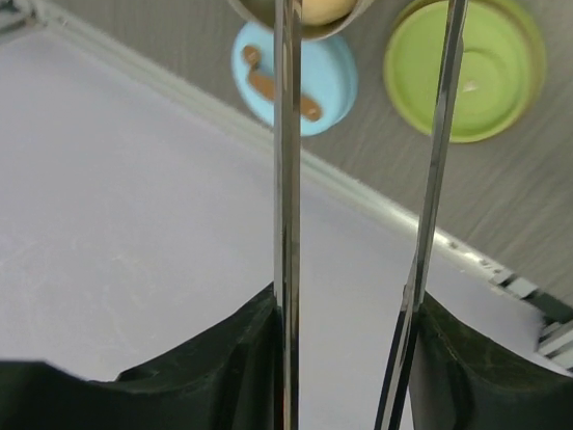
Q: To switch this shot from landscape to portrait, suppose you rotate it a quarter turn to the right, clockwise. Would the blue lid seen at (324, 80) then sit above or below the green lid seen at (494, 68)?
A: Above.
Q: If someone meant to list the green lid seen at (494, 68) and the blue lid seen at (324, 80) from left to right but mistakenly went right to left, which would they name first, the blue lid seen at (324, 80) or the green lid seen at (494, 68)?
A: The green lid.
